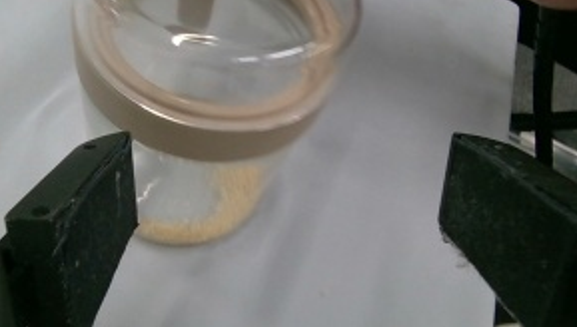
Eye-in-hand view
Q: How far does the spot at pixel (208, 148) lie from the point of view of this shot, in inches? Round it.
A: 4 in
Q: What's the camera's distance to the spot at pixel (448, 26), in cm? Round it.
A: 32 cm
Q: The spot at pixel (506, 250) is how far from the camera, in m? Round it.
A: 0.09 m
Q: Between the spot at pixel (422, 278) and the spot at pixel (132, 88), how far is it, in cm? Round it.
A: 17 cm
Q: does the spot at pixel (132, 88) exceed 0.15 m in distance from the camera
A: No
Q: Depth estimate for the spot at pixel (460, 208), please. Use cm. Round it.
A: 10 cm
